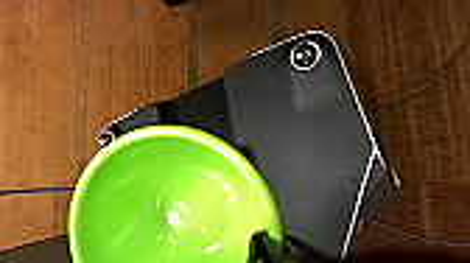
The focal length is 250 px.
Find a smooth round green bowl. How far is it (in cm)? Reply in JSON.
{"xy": [172, 205], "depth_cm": 15.8}
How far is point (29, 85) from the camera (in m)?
1.297
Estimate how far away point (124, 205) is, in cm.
15.2
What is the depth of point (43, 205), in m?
1.136
